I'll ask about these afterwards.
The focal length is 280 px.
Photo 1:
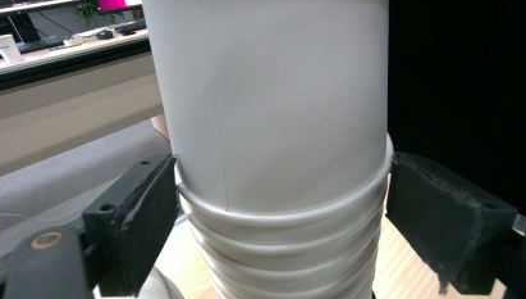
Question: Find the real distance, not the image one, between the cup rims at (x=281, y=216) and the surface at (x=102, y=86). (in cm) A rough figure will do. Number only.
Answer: 142

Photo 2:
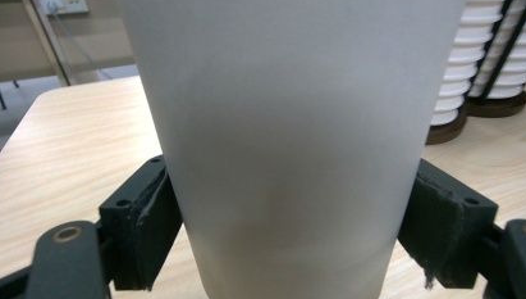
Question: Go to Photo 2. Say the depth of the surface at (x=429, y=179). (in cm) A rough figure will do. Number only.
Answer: 7

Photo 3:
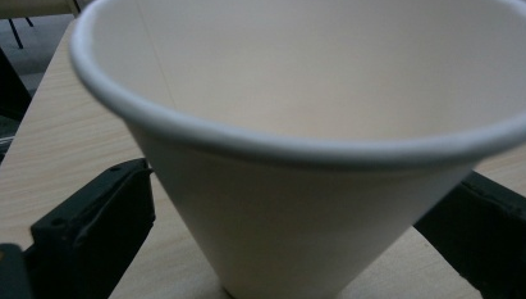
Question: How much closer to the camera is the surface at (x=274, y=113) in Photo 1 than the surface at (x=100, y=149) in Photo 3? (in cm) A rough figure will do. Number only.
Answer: 12

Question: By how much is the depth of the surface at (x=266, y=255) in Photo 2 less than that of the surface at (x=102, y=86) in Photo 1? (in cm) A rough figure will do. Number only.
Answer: 119

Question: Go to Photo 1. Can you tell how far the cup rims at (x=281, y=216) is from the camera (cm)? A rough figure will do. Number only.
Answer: 7

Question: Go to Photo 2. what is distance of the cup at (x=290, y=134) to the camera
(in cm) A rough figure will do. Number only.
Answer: 5

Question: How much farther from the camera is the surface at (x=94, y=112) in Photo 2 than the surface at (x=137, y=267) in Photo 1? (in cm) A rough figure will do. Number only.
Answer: 24

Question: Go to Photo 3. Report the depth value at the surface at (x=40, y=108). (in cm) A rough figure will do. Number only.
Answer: 22

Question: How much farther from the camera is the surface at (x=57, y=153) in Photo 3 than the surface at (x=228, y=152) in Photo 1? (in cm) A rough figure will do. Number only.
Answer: 11

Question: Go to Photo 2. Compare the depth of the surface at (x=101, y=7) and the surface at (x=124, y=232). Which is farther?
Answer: surface at (x=101, y=7)

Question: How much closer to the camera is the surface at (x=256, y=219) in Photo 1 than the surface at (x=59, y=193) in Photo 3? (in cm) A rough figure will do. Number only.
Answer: 9

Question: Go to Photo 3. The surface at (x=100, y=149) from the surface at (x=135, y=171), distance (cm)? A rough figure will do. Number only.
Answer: 13

